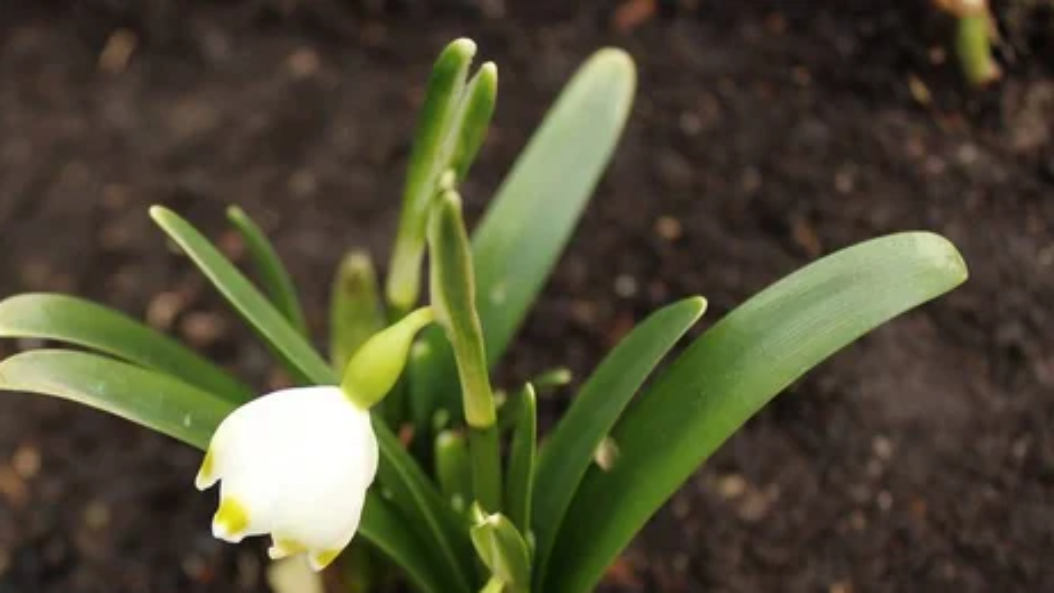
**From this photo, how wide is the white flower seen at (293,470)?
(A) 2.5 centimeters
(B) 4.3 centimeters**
A

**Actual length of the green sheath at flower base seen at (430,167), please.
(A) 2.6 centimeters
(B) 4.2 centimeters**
B

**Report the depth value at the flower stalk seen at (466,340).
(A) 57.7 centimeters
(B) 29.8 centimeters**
B

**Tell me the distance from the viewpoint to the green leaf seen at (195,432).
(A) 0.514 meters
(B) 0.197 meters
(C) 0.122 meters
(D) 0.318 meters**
D

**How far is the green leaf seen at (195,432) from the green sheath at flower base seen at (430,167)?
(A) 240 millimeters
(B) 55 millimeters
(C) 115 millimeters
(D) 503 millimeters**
B

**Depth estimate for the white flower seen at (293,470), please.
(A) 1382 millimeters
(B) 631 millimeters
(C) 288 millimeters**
C

